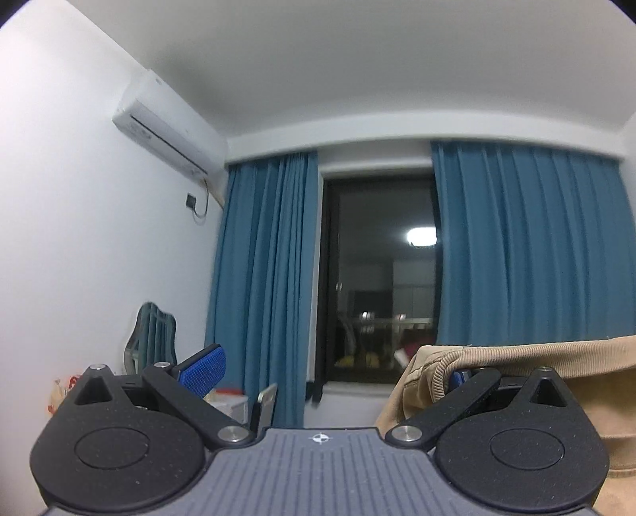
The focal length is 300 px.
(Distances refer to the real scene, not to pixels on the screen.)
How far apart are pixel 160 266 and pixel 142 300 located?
0.789 ft

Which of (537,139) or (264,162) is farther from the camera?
(264,162)

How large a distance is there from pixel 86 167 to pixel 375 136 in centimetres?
166.9

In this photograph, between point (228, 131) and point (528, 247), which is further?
point (228, 131)

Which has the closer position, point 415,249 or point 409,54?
point 409,54

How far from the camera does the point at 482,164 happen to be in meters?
1.636

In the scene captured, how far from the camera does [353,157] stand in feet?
6.508

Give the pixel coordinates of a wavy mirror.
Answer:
[149, 337]

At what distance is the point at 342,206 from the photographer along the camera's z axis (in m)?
2.103

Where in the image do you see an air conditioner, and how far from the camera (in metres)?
[167,119], 1.255 metres

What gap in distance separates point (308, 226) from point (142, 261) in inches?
41.17

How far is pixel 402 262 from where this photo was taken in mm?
1902

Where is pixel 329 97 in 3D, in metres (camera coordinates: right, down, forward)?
(0.051, -1.145, 1.645)

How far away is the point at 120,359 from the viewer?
1.191 meters

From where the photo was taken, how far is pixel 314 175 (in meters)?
1.974

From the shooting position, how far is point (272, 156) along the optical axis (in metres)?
2.034

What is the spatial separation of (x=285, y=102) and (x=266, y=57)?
1.320ft

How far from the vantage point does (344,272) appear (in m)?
2.022

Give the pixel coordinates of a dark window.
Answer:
[377,278]

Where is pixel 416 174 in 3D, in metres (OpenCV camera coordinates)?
(0.673, -0.726, 1.941)
